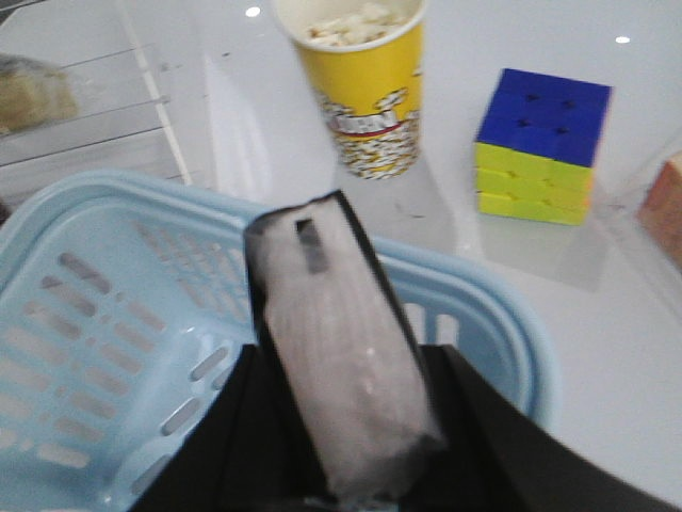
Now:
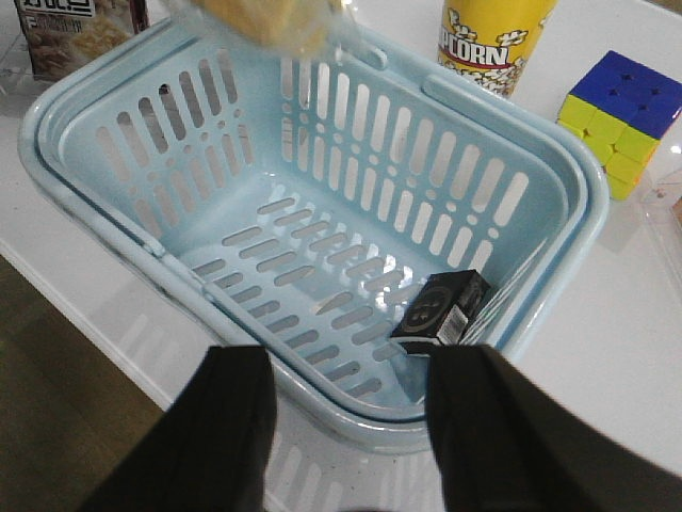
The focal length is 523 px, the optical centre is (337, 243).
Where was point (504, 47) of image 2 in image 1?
[387, 110]
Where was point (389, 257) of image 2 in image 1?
hidden
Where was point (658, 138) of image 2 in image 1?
[589, 164]
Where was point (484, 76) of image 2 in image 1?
[381, 141]
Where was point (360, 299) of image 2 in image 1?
hidden
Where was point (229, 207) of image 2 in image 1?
[157, 385]
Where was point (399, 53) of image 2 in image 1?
[252, 216]
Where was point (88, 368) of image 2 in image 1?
hidden
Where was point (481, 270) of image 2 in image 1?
hidden
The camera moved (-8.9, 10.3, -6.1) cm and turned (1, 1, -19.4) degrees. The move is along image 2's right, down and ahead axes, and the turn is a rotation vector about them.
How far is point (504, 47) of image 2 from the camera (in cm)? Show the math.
In image 1: (387, 110)
Lens distortion: small
Without the rotation = (387, 110) rotated by (-1, -1, 19.4) degrees = (417, 142)
Shift in y = 142 - 47 = 95 px
Pixels from centre = 142 - 243 = -101 px
Depth = (focal length × move down - pixels from centre × move ahead) / shift = (523 × 10.3 - (-101) × (-6.1)) / 95 = (5386.9 - 616.1) / 95 = 4770.8 / 95 = 50.2 cm
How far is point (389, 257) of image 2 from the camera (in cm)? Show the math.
In image 1: hidden, so can't triangulate
Depth ≈ 48.3 cm
